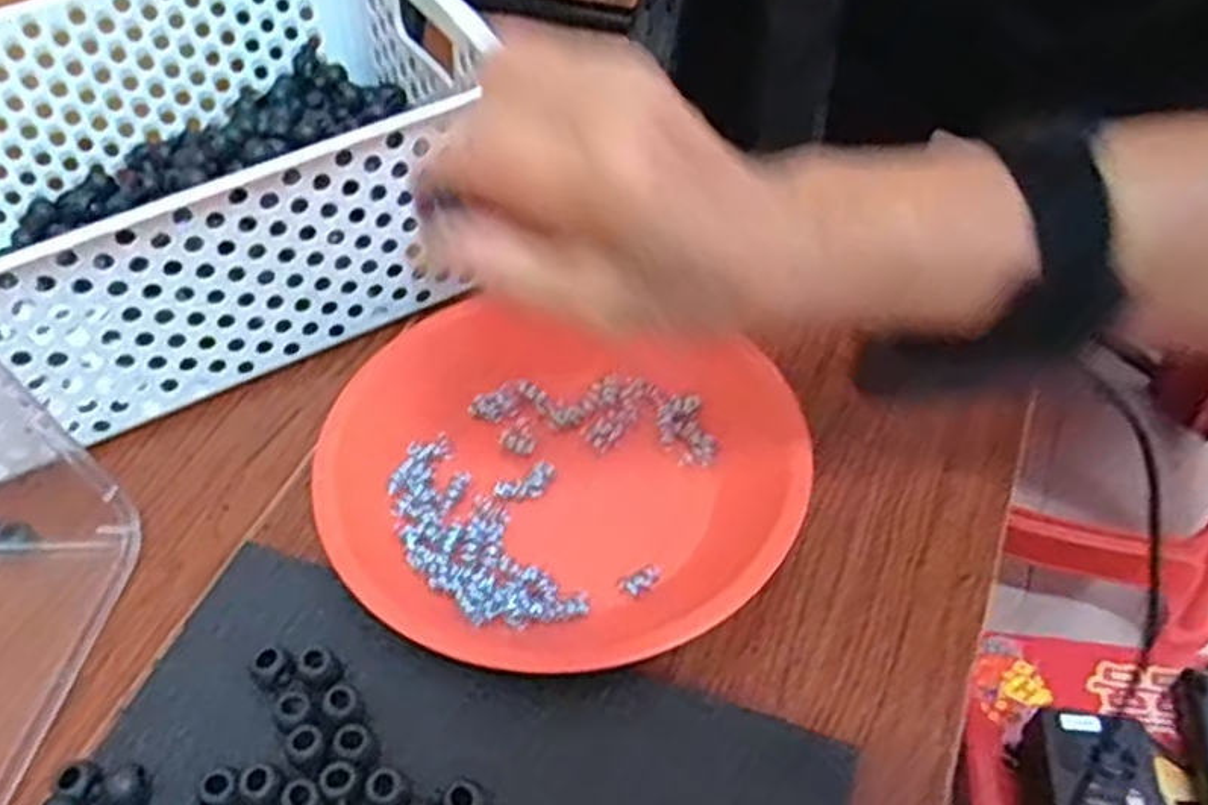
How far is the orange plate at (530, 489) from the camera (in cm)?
41.6
